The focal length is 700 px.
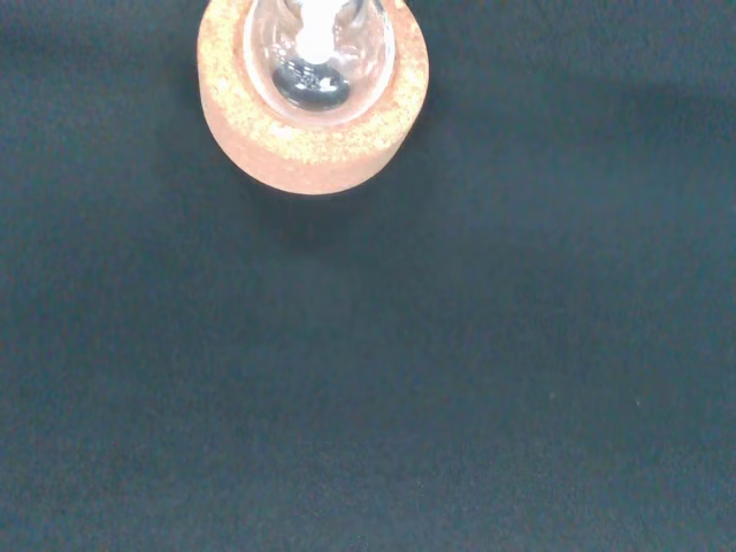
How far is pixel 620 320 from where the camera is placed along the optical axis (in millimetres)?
271

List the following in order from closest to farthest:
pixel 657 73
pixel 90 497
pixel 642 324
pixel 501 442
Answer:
1. pixel 90 497
2. pixel 501 442
3. pixel 642 324
4. pixel 657 73

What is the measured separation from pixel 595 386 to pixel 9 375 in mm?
202

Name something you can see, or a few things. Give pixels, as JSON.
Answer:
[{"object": "cork ring", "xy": [312, 131]}]

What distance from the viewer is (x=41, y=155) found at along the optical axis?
0.242 m

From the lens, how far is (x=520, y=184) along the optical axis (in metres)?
0.275

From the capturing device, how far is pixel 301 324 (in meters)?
0.246

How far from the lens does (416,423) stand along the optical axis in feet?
0.810

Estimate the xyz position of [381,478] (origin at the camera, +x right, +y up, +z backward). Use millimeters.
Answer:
(3, -69, -240)

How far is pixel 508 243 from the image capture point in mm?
268

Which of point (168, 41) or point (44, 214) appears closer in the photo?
point (44, 214)

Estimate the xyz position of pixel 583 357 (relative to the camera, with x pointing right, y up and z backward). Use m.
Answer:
(0.080, -0.030, -0.265)

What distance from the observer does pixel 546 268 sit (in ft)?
0.884

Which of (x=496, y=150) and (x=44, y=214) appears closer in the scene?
(x=44, y=214)

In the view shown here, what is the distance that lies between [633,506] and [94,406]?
19.0cm

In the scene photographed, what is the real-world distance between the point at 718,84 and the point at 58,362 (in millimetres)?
282

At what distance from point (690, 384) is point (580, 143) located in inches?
4.06

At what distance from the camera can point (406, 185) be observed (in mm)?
265
